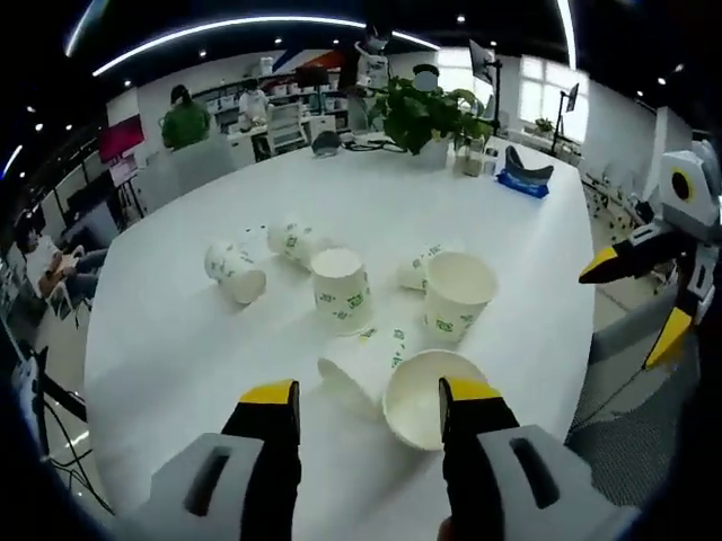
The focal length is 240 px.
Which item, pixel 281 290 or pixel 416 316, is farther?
pixel 281 290

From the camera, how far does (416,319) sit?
28.2cm

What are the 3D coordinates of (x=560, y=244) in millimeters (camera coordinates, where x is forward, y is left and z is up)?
(395, -424, 58)

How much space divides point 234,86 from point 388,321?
5.165m

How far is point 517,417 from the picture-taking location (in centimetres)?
17.6

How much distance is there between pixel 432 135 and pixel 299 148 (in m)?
2.481

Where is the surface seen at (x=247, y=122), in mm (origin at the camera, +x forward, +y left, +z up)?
(2755, 1789, 2230)

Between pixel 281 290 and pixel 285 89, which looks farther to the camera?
pixel 285 89

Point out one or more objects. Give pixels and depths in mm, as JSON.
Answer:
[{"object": "cups", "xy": [377, 358], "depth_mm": 180}, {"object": "tabletop", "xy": [169, 338], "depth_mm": 252}, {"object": "plant", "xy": [423, 113], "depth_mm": 545}]

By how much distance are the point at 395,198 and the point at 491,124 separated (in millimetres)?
1897

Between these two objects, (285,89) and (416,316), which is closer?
(416,316)

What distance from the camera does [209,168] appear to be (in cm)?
76.7

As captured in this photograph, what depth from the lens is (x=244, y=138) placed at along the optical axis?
2.062 metres

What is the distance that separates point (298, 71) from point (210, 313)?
390.3cm

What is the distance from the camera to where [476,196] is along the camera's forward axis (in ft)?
1.799

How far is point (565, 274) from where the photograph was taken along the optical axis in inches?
12.82

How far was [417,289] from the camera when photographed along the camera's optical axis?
0.303 meters

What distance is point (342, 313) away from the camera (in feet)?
0.809
